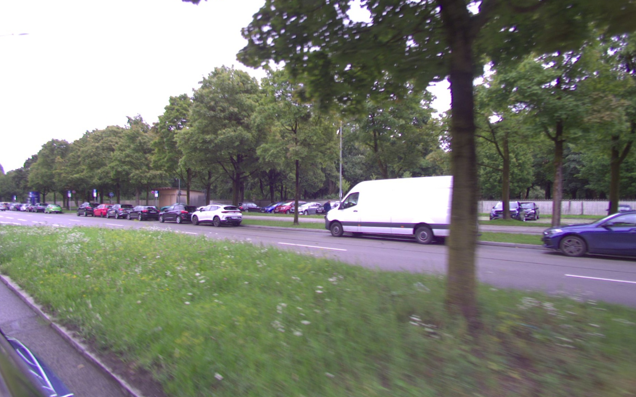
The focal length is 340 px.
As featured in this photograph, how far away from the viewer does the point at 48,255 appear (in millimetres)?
6643

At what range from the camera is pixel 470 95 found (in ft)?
11.2

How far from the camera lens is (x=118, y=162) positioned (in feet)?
113

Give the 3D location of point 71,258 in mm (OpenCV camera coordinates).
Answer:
(-4735, 1122, 6482)

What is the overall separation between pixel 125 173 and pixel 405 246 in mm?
30736

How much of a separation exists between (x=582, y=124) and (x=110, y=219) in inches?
1518

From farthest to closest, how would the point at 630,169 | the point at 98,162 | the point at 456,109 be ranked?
the point at 98,162 → the point at 630,169 → the point at 456,109

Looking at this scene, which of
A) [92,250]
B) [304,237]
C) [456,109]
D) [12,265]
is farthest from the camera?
[304,237]

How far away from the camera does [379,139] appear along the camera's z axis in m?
17.6

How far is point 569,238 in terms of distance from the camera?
1091 cm

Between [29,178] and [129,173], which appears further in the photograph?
[29,178]

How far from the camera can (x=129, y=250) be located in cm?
744

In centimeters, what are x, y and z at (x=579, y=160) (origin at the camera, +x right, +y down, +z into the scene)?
(3363, -483, 4488)

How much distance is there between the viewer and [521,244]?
1374 cm

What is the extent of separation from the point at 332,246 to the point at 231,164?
16274 mm

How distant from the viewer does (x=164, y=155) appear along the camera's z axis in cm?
3002

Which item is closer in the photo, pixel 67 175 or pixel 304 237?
pixel 304 237

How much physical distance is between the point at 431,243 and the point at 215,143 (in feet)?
51.1

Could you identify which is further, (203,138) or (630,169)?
(630,169)

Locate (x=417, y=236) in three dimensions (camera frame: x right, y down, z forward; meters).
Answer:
(4.03, 1.50, 14.08)

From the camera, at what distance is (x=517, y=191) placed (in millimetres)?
40329

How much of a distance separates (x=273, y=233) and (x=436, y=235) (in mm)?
10858

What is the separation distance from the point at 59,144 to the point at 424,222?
220 feet
